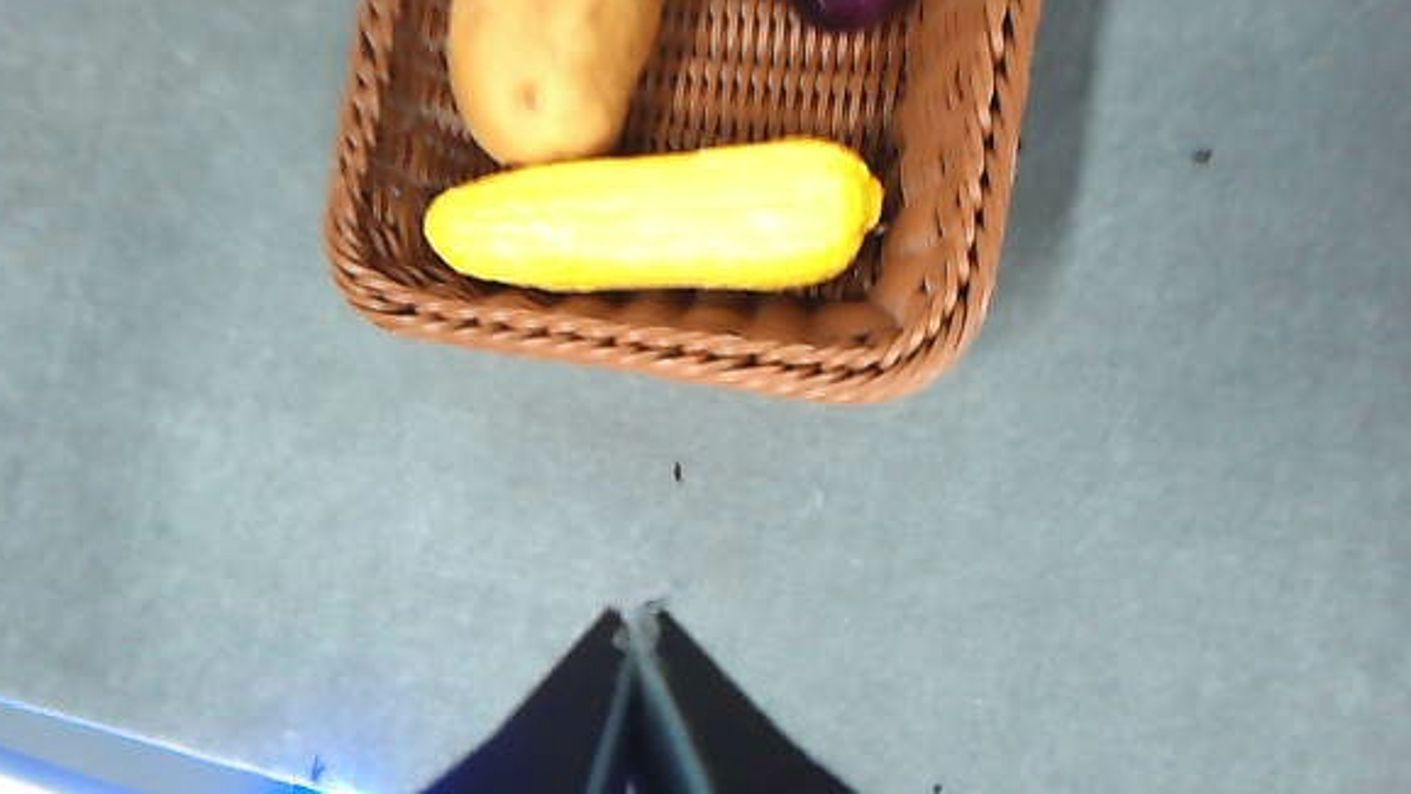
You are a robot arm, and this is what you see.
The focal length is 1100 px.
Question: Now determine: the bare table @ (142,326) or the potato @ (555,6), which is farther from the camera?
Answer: the bare table

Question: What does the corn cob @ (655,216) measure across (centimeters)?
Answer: approximately 3.8 cm

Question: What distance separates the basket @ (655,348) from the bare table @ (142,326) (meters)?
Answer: approximately 0.220 m

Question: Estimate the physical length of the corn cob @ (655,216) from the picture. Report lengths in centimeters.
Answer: approximately 13.2 cm

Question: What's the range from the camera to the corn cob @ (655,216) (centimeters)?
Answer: approximately 31.1 cm

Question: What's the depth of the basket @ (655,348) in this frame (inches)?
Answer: approximately 12.0 in

